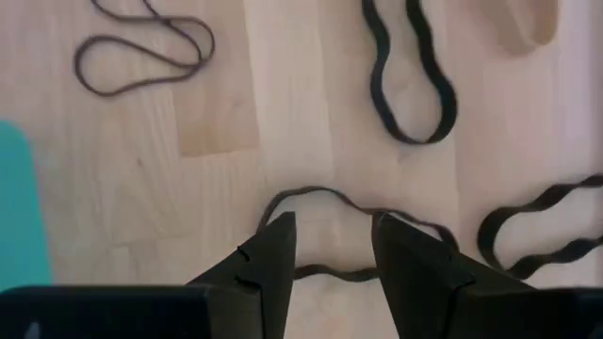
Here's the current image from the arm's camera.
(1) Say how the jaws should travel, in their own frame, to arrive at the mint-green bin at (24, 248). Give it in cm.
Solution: left by 16, down by 4, forward by 4
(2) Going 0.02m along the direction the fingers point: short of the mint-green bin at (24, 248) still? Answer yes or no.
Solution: yes
